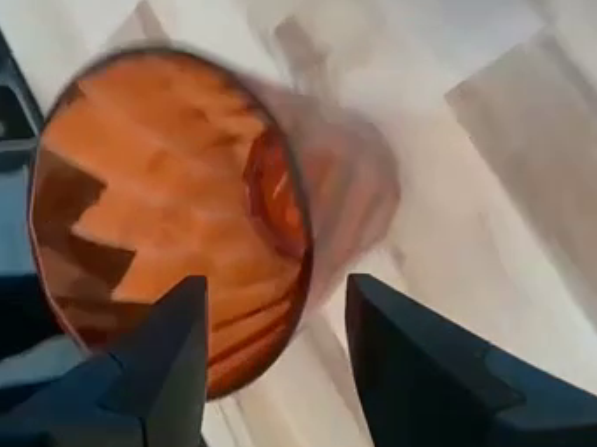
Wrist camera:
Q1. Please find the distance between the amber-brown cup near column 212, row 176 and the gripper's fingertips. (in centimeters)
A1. 12.1

